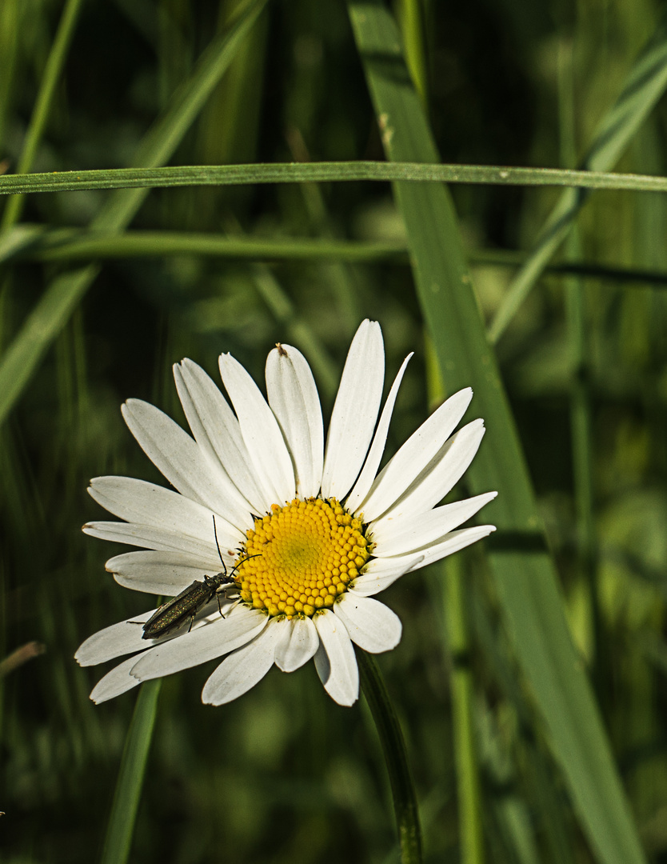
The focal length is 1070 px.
**Please estimate how far the flower disc floret seen at (301, 558) lies from the daisy flower seen at (277, 525). I need it in centimeters.**
0.6

**Which is the more distant of the green grass blade seen at (186, 246) and the flower disc floret seen at (301, 558)?**
green grass blade

**the depth at the spot at (182, 215)? I need it in centimeters.**
21.2

**Tell me how far into the scene the daisy flower seen at (277, 525) sits, measured from the camera. I need it in centimeters.**
11.6

**Find the depth of the beetle seen at (190, 601). I need it in centimeters.**
10.6

**What's the range from the camera to the spot at (184, 557)? I need it in centimeters.**
11.2

**Estimate how far from the lens the spot at (143, 533) is. I need it in centimeters.**
11.0

**Give an estimate of the distance between the beetle seen at (190, 601) and the spot at (184, 557). I need it in centimeters.**
0.7

